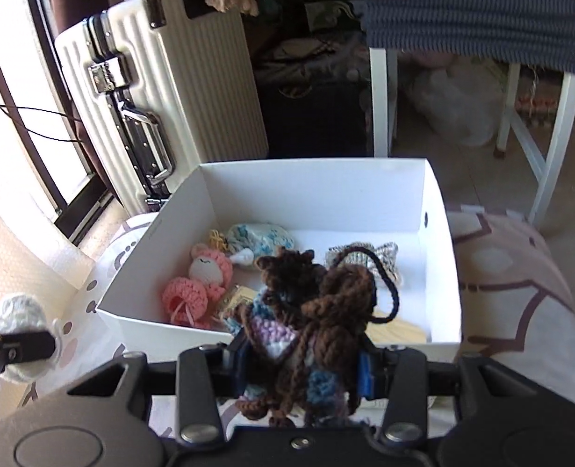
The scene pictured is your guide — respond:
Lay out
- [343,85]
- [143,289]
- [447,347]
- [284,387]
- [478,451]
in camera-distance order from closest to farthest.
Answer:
[478,451], [284,387], [447,347], [143,289], [343,85]

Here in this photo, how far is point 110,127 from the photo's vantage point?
0.502 meters

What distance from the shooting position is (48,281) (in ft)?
1.242

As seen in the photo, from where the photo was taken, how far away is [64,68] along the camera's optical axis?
434 mm

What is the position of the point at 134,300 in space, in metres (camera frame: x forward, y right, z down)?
(0.305, -0.148, 0.063)

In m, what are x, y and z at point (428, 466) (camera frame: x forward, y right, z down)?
(0.043, 0.022, 0.038)

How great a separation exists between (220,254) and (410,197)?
0.796ft

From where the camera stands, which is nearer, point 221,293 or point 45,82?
point 221,293

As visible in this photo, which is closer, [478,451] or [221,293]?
[478,451]

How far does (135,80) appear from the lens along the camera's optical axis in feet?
1.445

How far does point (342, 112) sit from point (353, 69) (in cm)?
11.6

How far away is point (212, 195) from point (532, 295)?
437 millimetres

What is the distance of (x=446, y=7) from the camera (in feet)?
1.194

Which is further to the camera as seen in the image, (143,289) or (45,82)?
(45,82)

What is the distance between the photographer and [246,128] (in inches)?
27.00

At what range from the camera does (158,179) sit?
0.541 meters

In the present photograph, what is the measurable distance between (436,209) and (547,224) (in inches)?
20.46

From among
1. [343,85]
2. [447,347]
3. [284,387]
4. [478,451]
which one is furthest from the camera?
[343,85]

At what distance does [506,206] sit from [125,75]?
813 mm

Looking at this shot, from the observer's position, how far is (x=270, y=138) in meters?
0.870

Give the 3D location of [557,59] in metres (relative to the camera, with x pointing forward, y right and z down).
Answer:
(0.343, 0.395, -0.265)

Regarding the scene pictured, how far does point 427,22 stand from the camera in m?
0.391

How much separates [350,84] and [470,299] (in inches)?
23.82
